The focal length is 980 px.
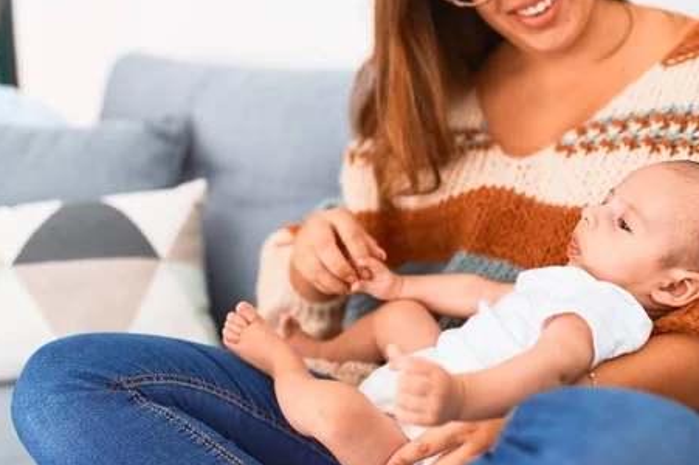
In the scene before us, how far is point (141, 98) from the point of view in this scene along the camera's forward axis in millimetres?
2062

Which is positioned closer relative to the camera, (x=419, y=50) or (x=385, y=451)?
(x=385, y=451)

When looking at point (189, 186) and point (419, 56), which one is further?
point (189, 186)

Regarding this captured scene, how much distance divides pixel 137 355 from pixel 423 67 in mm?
633

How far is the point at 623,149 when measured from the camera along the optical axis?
127 centimetres

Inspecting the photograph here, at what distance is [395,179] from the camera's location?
1.49m

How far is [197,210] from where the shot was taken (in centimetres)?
177

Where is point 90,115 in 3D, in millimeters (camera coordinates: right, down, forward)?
(-722, -326, 2744)

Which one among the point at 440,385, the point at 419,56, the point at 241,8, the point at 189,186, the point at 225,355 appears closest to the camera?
the point at 440,385

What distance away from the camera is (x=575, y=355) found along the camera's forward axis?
97 cm

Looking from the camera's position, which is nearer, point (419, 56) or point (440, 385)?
point (440, 385)

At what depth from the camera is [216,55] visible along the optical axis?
7.69 ft

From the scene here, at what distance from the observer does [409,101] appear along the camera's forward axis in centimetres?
146

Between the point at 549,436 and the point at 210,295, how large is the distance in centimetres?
121

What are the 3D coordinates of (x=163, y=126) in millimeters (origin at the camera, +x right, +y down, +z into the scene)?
(-360, -205, 1905)

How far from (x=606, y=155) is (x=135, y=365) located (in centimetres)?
66

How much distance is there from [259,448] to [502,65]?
735 millimetres

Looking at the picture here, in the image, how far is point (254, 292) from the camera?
182 cm

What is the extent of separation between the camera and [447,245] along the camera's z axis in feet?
4.82

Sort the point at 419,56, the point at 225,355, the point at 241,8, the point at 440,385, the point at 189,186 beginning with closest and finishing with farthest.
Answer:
the point at 440,385
the point at 225,355
the point at 419,56
the point at 189,186
the point at 241,8

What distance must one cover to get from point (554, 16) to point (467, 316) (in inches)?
16.8

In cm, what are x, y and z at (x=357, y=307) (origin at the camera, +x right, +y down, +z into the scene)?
(1, 12, 153)

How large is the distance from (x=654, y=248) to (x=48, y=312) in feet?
3.35
